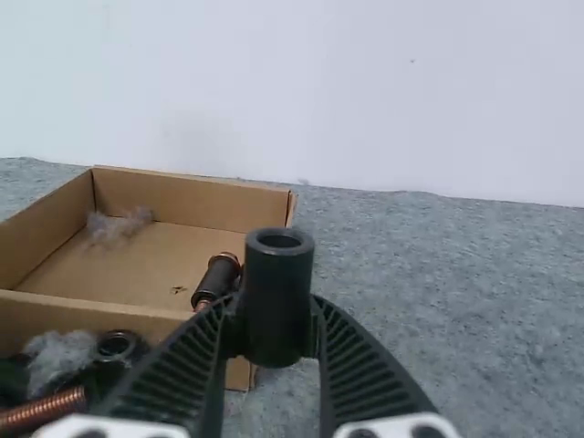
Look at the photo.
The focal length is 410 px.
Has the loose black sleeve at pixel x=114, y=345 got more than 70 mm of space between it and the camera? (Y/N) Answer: Y
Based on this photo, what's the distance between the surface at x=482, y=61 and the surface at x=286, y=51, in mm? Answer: 174 mm
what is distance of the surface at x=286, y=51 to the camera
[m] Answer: 0.375 m
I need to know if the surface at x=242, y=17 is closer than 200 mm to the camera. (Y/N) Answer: N
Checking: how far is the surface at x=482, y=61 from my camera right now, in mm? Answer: 366 mm
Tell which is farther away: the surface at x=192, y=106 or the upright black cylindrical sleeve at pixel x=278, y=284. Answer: the surface at x=192, y=106
